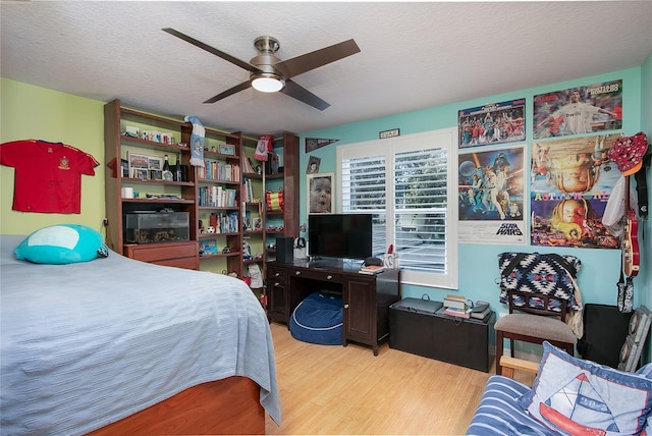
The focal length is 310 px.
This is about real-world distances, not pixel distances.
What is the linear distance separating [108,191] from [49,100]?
2.97 ft

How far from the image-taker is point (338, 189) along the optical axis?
4.08 meters

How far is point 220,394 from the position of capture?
1574 mm

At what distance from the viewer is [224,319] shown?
1591 mm

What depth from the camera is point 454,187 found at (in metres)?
3.25

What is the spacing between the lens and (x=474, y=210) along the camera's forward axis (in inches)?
124

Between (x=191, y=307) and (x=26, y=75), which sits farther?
(x=26, y=75)

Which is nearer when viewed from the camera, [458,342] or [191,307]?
[191,307]

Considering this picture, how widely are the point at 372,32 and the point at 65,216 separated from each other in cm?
311

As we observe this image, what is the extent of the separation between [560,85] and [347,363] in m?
3.13

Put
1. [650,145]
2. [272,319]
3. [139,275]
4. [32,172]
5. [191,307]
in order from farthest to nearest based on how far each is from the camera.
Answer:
[272,319]
[32,172]
[650,145]
[139,275]
[191,307]

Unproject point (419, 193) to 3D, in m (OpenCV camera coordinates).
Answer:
(1.04, -0.28, 3.48)

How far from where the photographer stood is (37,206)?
2.75m

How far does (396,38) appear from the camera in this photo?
2018mm

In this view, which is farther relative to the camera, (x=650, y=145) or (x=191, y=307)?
(x=650, y=145)

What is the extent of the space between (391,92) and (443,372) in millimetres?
2569

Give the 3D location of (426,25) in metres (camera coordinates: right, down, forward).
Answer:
(0.61, -1.17, 1.89)

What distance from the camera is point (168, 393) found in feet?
4.45

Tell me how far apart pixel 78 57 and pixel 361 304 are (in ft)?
10.1

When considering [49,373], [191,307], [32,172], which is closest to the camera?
[49,373]

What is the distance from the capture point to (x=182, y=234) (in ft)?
11.6

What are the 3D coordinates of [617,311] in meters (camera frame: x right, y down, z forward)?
(2.22, 0.71, 2.38)

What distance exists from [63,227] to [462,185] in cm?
357
